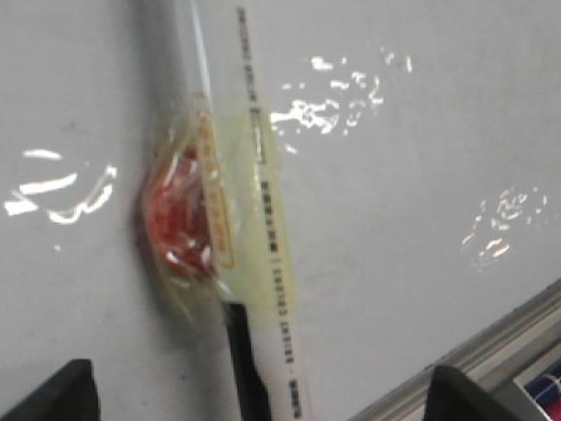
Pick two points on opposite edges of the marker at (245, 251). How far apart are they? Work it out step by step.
True size ≈ 1.6 cm
Edges: (211, 257), (286, 244)
Size in pixels = √((286 - 211)² + (257 - 244)²) = 76 px
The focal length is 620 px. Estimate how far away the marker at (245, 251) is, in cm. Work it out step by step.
Distance = focal length × true size / size in pixels = 620 × 1.6 / 76 = 13.1 cm
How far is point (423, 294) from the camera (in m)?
0.193
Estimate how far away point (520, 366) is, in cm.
21.5
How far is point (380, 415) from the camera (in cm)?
18.1
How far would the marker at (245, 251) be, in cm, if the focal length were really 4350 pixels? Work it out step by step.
Distance = focal length × true size / size in pixels = 4350 × 1.6 / 76 = 91.6 cm
